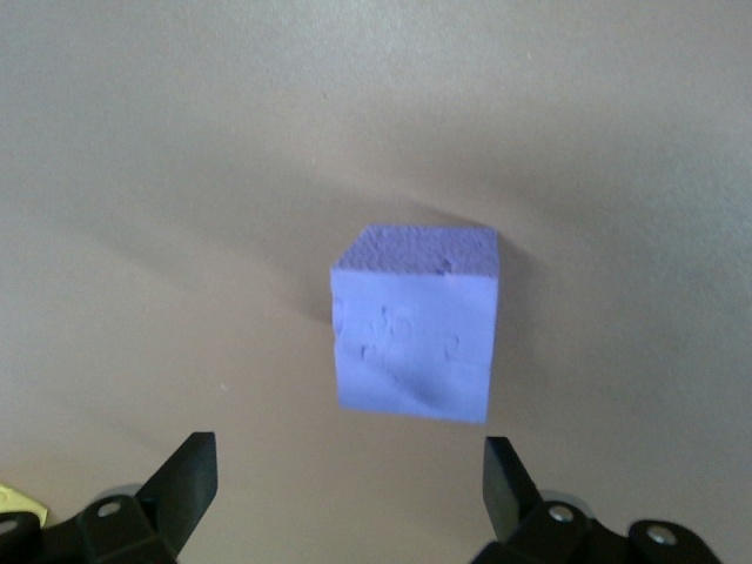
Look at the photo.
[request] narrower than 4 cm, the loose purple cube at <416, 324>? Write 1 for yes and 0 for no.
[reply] 0
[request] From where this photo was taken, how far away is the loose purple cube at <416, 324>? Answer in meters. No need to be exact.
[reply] 0.16 m
